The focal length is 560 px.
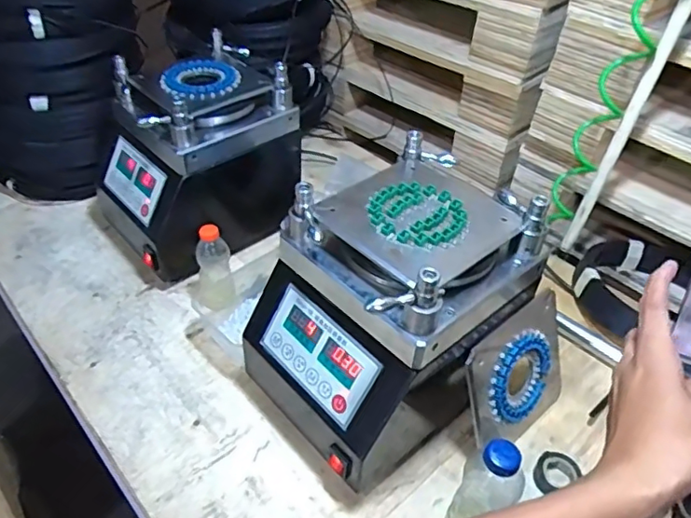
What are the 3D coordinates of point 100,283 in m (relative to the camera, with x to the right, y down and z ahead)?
(-0.412, 0.042, 0.910)

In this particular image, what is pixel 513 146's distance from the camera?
110.5cm

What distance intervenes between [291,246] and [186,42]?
0.796 metres

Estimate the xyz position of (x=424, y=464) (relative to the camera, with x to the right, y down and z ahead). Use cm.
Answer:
(9.6, 25.1, 69.0)

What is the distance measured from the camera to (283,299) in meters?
0.656

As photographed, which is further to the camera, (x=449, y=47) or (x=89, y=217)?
(x=449, y=47)

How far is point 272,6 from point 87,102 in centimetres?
40.1

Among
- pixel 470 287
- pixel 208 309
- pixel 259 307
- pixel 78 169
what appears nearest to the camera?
pixel 470 287

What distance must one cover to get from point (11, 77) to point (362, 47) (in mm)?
750

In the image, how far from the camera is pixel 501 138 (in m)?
1.116

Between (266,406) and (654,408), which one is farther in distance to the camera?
(266,406)

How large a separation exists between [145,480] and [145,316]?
276mm

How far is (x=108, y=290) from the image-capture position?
898 mm

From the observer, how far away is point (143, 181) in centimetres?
83.5

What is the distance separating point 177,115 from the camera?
2.406 feet

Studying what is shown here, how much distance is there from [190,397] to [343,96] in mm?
919

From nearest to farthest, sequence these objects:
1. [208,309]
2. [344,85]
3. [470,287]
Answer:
1. [470,287]
2. [208,309]
3. [344,85]

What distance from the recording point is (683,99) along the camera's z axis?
0.981 meters

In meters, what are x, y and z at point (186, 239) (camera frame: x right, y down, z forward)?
(-0.254, -0.031, 0.878)

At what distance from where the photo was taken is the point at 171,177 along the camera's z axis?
804 millimetres

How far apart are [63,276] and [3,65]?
0.365 meters

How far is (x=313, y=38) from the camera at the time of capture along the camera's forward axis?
3.953 ft

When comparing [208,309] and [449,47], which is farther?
[449,47]
